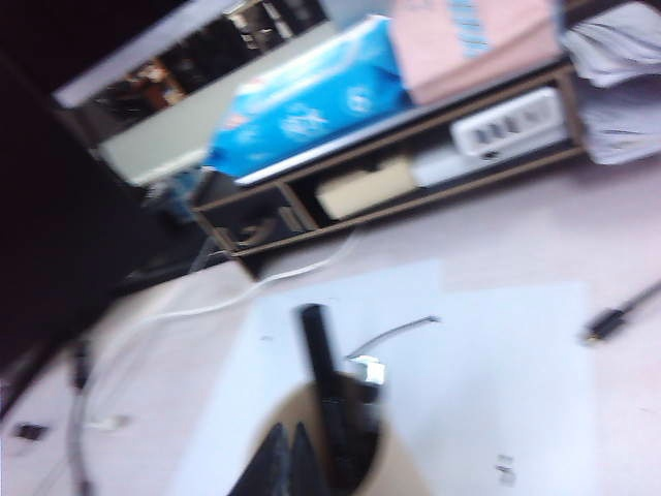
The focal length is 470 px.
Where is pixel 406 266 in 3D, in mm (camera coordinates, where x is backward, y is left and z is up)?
(-425, -63, -18)

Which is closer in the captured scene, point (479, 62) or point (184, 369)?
point (479, 62)

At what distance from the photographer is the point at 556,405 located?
26.9 centimetres

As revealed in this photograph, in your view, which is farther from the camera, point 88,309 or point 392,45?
point 88,309

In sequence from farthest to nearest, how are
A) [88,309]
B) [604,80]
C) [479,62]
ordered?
[88,309] → [479,62] → [604,80]

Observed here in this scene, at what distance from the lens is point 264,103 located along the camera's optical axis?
1.400 feet

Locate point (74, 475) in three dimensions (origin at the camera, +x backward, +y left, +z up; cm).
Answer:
(-43.8, 24.4, -21.4)

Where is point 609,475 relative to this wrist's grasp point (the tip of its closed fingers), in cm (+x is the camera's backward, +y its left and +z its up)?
(-13.5, -14.3, -7.5)

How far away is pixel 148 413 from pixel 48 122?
0.318 metres

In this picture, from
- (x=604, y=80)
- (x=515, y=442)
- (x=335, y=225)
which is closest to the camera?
(x=515, y=442)

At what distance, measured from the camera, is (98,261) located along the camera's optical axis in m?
0.574

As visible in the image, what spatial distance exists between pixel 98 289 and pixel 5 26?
0.988 ft

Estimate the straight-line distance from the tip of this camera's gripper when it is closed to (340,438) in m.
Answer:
0.140

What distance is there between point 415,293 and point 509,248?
83 millimetres

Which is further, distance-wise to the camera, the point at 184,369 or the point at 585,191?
the point at 184,369

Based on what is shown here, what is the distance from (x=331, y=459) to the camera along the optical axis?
229 millimetres

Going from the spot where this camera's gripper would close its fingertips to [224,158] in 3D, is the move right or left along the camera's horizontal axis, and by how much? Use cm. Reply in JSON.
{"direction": "left", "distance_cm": 9.7}

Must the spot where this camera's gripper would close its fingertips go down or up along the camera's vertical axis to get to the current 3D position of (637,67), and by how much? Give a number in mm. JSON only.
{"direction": "up", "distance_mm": 147}

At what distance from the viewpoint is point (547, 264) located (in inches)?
13.69

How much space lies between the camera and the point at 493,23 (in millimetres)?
318

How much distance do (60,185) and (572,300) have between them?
51.8 centimetres

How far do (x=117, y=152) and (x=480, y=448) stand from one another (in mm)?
683

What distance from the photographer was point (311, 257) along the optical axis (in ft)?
1.686

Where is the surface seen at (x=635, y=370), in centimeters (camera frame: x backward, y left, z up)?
(-26.1, -16.6, -6.9)

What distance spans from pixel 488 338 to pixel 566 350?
51 mm

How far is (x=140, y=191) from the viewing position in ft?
2.374

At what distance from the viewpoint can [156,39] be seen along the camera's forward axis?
0.434 metres
